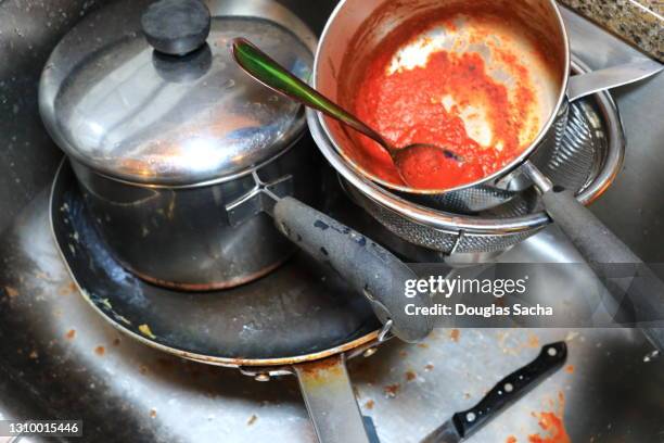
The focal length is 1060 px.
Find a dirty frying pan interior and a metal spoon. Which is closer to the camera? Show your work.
Dirty frying pan interior: at (214, 317), depth: about 77.5 cm
Metal spoon: at (330, 108), depth: about 67.7 cm
Compare the depths: 67.7 < 77.5
Closer to the camera: metal spoon
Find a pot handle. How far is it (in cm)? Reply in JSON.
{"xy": [357, 265], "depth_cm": 65.7}
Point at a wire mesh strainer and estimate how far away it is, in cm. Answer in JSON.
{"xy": [514, 217], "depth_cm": 68.0}
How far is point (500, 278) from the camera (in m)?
0.857
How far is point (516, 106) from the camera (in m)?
0.744
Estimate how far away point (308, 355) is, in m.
0.721
